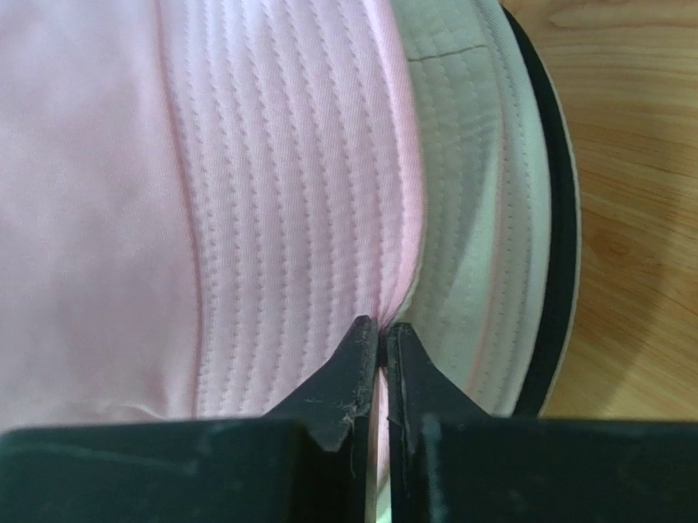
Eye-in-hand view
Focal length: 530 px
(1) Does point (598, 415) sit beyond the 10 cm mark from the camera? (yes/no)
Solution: Yes.
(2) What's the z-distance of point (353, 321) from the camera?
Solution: The depth is 13.8 cm.
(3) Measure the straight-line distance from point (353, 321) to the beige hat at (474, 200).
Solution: roughly 4.6 cm
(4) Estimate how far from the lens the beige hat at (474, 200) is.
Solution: 14.2 cm.
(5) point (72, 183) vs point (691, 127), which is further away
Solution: Point (691, 127) is deeper.
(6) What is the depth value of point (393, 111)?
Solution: 12.7 cm, roughly.
